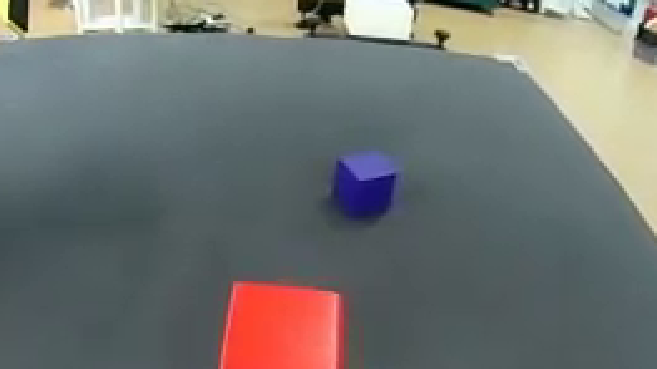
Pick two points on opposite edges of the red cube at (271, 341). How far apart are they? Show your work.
Actual size: about 2.9 cm
Opposite edges: (224, 333), (343, 353)
Size in pixels = sqrt((343 - 224)^2 + (353 - 333)^2) = 121 px
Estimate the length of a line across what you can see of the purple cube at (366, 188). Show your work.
Actual size: about 4.2 cm
Opposite edges: (366, 154), (366, 217)
Size in pixels = 217 - 154 = 63 px
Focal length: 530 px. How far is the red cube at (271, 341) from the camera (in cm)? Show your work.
Distance = focal length * actual size / size in pixels = 530 * 2.9 / 121 = 12.7 cm
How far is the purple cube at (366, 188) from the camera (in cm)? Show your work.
Distance = focal length * actual size / size in pixels = 530 * 4.2 / 63 = 35.3 cm
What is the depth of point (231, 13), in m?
2.978
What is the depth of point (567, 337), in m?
0.282
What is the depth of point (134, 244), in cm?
32.1
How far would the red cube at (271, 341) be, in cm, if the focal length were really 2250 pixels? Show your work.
Distance = focal length * actual size / size in pixels = 2250 * 2.9 / 121 = 53.9 cm
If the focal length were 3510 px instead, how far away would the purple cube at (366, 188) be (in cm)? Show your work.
Distance = focal length * actual size / size in pixels = 3510 * 4.2 / 63 = 234.0 cm
